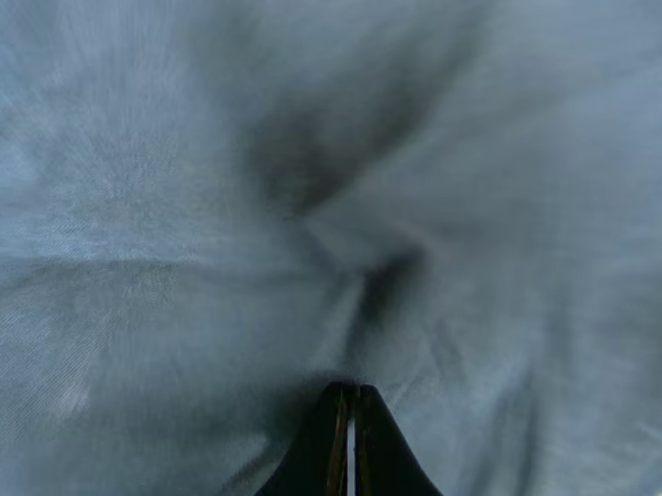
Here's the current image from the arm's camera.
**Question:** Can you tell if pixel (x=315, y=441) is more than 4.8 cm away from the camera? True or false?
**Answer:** True

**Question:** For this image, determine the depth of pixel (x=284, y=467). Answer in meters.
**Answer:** 0.062 m

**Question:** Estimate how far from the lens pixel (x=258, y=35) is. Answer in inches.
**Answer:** 3.8 in

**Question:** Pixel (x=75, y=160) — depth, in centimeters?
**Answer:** 9.2 cm

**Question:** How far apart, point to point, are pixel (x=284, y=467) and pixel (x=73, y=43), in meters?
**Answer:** 0.084 m

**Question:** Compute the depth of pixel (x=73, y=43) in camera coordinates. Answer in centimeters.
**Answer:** 8.6 cm

